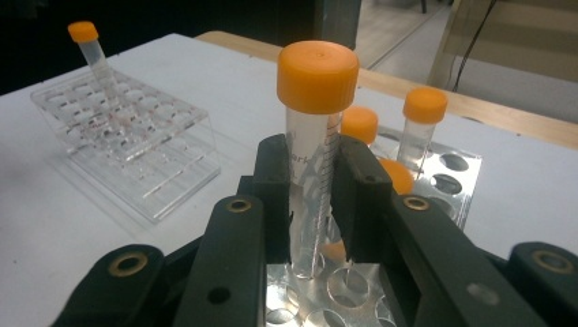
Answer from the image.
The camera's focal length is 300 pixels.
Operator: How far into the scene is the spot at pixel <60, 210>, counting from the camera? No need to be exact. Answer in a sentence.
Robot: From where the picture was taken, the spot at pixel <60, 210> is about 263mm away.
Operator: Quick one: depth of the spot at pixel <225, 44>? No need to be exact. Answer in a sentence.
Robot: From the lens, the spot at pixel <225, 44> is about 596mm away.
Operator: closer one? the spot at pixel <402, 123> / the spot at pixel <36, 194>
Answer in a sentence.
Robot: Between the spot at pixel <402, 123> and the spot at pixel <36, 194>, the one closer to the camera is the spot at pixel <36, 194>.
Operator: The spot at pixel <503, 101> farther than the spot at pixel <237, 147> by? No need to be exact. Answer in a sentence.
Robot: Relative to the spot at pixel <237, 147>, the spot at pixel <503, 101> is further back by 1362mm.
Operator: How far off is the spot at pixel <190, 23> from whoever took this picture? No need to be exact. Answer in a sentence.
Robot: Relative to the camera, the spot at pixel <190, 23> sits at a depth of 1194mm.
